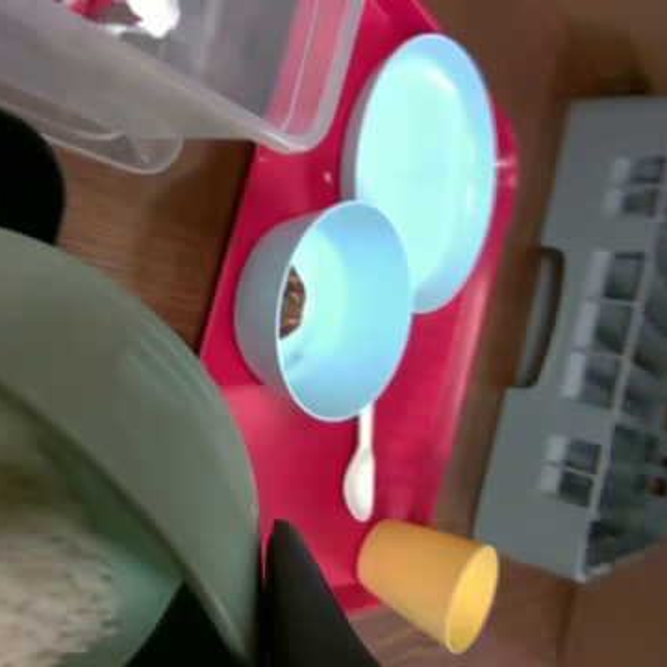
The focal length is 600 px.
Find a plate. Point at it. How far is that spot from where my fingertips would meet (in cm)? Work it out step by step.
Where the fingertips would meet: at (254, 548), depth ≈ 9.5 cm
Plate: at (421, 139), depth ≈ 42.7 cm
Forward = object depth - fingertip depth = 42.7 - 9.5 = 33.2 cm
Right of the fingertips ≈ 11.6 cm
Down from the fingertips ≈ -17.3 cm
Distance = sqrt(forward^2 + right^2 + down^2) = sqrt(33.2^2 + 11.6^2 + (-17.3)^2) = 39.2 cm
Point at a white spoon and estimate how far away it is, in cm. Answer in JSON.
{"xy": [360, 471], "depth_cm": 42.5}
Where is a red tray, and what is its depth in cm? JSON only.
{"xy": [299, 445], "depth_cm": 38.7}
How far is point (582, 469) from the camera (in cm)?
56.9
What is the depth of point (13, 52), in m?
0.193
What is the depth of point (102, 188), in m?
0.264
